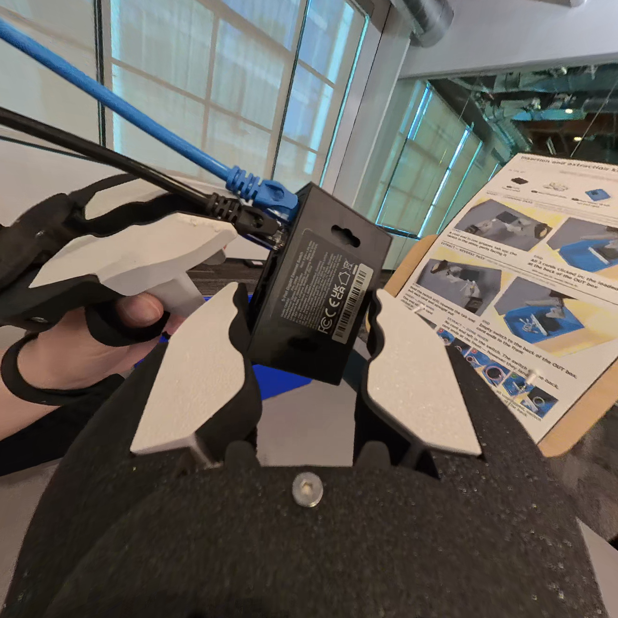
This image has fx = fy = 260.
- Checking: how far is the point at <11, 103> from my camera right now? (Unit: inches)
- Roughly 67.9 inches from the viewpoint.
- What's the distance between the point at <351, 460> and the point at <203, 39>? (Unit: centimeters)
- They're about 311.7 centimeters apart.
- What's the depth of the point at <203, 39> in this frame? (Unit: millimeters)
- 2115 millimeters, roughly.
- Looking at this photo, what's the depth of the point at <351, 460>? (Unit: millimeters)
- I'd estimate 402 millimeters.
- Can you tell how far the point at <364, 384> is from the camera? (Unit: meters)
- Roughly 0.074 meters from the viewpoint.
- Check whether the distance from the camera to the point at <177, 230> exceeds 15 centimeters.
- Nope.
